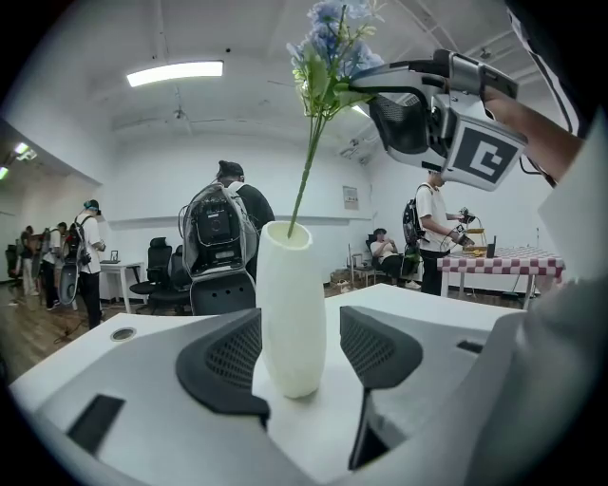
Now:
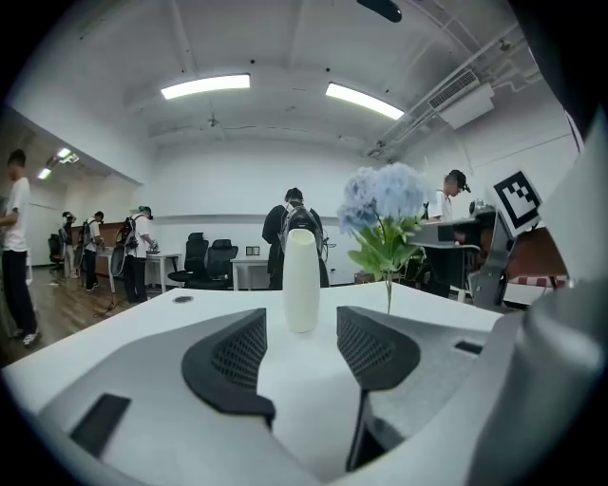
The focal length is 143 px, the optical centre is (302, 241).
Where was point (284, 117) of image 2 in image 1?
[256, 111]
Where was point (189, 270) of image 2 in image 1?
[152, 280]
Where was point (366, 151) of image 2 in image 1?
[339, 150]
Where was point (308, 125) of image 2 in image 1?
[280, 121]
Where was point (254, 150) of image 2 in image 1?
[222, 145]
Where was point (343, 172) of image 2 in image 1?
[314, 171]
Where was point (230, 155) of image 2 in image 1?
[196, 150]
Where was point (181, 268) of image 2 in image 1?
[144, 278]
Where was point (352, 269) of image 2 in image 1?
[329, 268]
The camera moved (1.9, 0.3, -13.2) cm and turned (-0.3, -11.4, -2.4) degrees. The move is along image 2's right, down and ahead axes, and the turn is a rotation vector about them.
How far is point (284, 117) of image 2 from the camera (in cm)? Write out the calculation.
In image 1: (256, 111)
Lens distortion: too large to triangulate
Depth ≈ 210.7 cm
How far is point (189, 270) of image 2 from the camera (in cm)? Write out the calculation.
In image 1: (152, 280)
Lens distortion: too large to triangulate
Depth ≈ 205.2 cm
